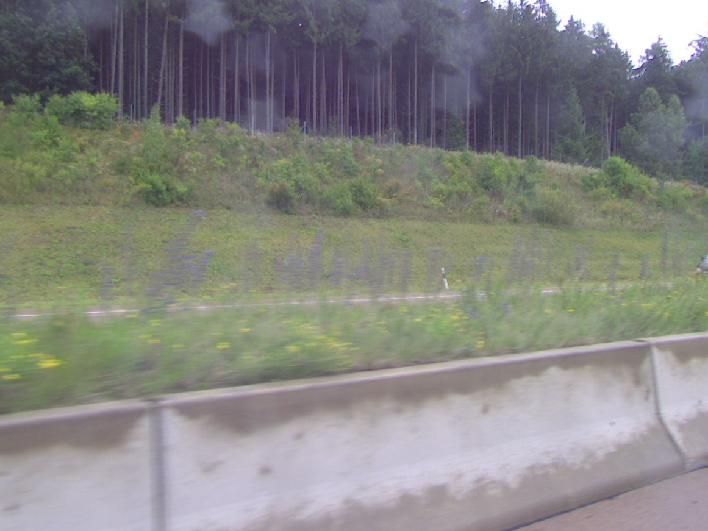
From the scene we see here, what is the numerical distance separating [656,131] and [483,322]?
8961 cm

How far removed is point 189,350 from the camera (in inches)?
115

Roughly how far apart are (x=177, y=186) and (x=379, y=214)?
13841 millimetres

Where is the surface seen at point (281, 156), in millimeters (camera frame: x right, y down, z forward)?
(-5032, -7212, 40892)

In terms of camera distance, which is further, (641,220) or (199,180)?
(641,220)

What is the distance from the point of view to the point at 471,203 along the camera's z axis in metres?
45.9

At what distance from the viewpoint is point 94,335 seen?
3.03 meters

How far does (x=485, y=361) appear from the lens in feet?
11.7

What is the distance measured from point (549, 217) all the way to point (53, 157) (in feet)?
123

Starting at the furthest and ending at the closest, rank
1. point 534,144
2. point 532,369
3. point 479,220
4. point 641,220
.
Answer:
point 534,144
point 641,220
point 479,220
point 532,369

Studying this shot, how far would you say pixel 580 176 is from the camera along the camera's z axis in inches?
2573

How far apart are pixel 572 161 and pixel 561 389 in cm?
7273

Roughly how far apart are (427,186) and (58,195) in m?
28.6

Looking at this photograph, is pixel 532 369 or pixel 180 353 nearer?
pixel 180 353

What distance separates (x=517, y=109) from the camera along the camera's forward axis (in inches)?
2999

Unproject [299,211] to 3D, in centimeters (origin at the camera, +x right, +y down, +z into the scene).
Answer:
(-332, -312, 3612)

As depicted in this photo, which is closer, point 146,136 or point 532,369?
point 532,369

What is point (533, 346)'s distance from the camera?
3969 mm

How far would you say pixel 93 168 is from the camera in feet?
98.0

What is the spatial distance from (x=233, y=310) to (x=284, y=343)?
1141 mm

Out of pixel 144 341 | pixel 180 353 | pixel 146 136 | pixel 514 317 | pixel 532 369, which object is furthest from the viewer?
pixel 146 136

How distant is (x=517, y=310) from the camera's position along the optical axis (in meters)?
5.04

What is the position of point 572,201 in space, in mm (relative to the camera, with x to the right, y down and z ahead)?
(17300, -4978, 49521)
